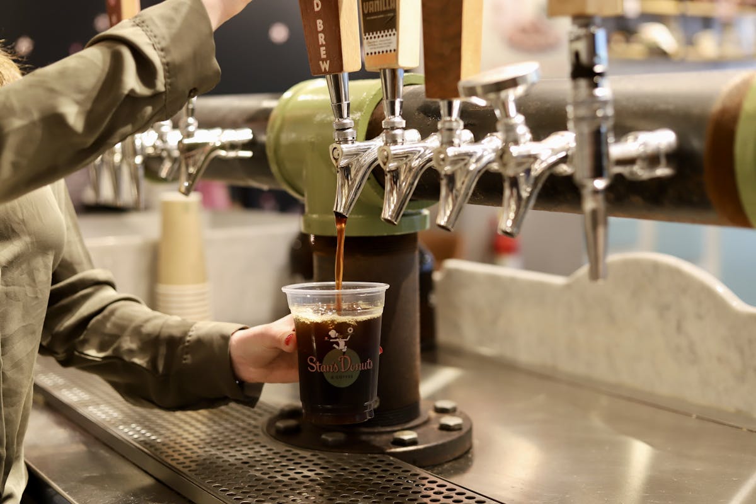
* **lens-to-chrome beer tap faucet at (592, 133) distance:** 1.19 metres
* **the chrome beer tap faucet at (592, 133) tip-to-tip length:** 0.24 metres
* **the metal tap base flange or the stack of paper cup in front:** the metal tap base flange
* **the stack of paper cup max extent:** 0.23 metres
